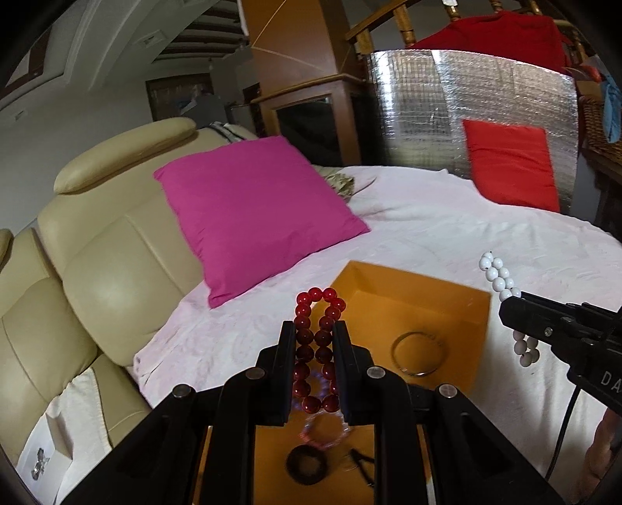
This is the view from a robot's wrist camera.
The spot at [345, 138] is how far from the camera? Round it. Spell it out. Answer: Thirty-three inches.
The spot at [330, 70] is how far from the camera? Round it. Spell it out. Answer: Twenty-seven inches.
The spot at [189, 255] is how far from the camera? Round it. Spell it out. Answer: Eighteen inches.
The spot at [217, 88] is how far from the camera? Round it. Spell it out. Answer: One hundred forty-seven inches.
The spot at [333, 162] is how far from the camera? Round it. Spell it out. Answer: Thirty-six inches.
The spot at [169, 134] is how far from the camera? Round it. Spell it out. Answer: Twenty-two inches.
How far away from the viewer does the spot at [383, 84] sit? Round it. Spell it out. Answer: Thirty inches.
